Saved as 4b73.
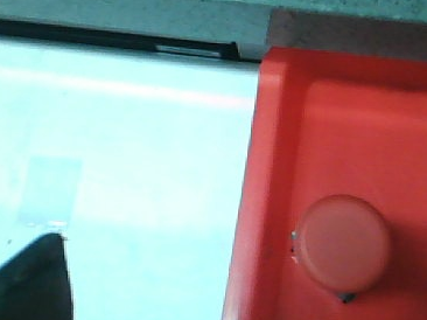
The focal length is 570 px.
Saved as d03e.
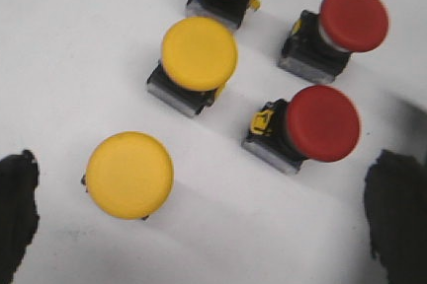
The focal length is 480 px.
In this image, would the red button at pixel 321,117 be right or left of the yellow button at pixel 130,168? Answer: right
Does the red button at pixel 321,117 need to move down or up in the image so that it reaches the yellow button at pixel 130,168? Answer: down
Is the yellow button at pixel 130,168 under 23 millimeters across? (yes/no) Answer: no
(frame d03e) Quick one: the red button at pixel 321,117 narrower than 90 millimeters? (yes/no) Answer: yes
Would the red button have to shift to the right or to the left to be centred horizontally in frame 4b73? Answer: left
